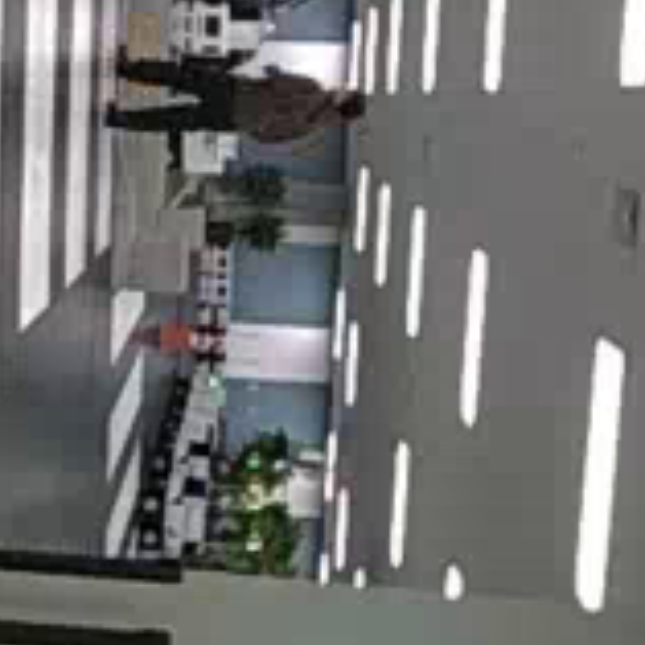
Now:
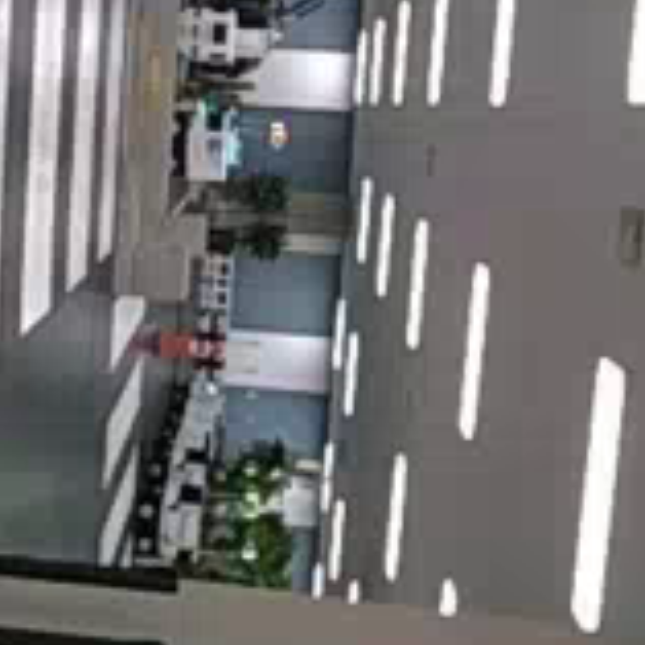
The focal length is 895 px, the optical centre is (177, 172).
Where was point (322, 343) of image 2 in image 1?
[322, 333]
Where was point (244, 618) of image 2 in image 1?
[249, 606]
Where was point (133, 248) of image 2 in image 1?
[131, 242]
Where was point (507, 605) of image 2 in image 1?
[511, 588]
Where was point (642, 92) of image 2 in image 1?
[634, 74]
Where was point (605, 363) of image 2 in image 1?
[604, 345]
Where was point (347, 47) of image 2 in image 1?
[340, 37]
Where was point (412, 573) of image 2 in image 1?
[417, 559]
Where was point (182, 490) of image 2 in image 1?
[186, 484]
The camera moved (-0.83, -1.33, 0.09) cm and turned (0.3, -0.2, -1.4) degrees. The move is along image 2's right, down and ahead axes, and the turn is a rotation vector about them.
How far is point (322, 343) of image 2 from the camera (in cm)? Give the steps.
Match in image 1: (322, 333)
Lens distortion: small
Without the rotation = (322, 333) rotated by (-0.3, 0.2, 1.4) degrees = (321, 341)
Disparity in y = 341 - 343 = -2 px, too small to triangulate
Depth by eye ≈ 1374.7 cm
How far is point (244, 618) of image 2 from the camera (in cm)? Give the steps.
Match in image 1: (249, 606)
Lens distortion: small
Without the rotation = (249, 606) rotated by (-0.3, 0.2, 1.4) degrees = (242, 614)
Disparity in y = 614 - 618 = -4 px, too small to triangulate
Depth by eye ≈ 280.3 cm
